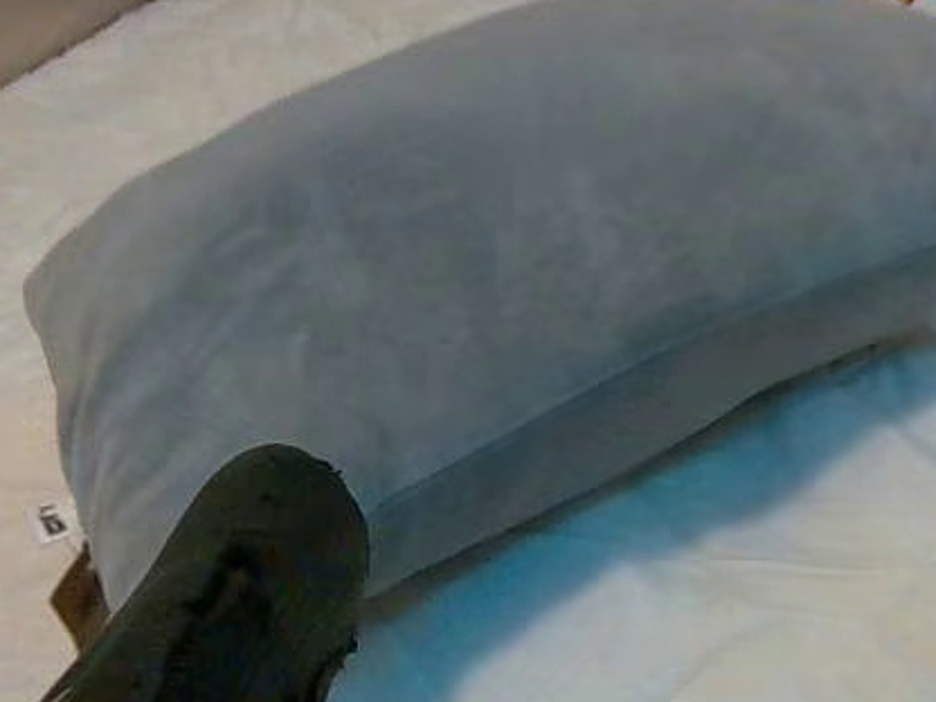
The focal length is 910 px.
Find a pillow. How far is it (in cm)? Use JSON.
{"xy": [500, 259], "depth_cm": 25.5}
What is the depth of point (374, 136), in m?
0.263
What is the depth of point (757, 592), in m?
0.322
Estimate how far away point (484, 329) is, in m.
0.250
